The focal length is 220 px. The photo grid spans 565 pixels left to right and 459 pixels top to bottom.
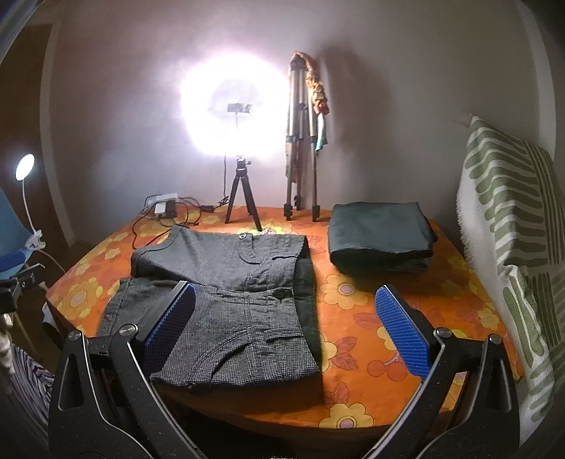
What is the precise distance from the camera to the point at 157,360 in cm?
6.2

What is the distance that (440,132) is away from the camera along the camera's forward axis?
0.505 m

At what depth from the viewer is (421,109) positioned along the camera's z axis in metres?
0.494

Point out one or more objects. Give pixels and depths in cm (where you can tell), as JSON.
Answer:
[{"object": "small tripod", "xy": [241, 172], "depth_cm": 56.3}, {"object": "folded dark garment", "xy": [381, 237], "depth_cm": 42.3}, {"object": "striped cushion", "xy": [509, 226]}, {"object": "taller tripod", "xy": [300, 141], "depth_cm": 57.2}]

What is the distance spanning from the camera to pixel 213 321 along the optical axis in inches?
11.95

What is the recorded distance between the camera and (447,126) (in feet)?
1.602

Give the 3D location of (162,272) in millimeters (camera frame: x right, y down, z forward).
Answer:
(-234, 96, 376)

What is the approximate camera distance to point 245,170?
56.3cm

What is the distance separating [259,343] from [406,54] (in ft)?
2.601

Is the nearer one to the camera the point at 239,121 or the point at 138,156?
the point at 239,121

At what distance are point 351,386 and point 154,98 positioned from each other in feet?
3.218

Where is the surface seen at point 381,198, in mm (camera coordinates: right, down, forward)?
(318, -80, 650)

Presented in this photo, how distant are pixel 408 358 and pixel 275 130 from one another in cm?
64.7

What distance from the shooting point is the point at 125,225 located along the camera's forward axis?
0.692m

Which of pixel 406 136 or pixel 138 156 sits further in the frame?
pixel 138 156

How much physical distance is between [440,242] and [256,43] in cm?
80.7

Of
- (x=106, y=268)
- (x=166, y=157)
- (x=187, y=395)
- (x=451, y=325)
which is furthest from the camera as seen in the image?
(x=166, y=157)

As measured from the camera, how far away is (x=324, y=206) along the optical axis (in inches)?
27.83
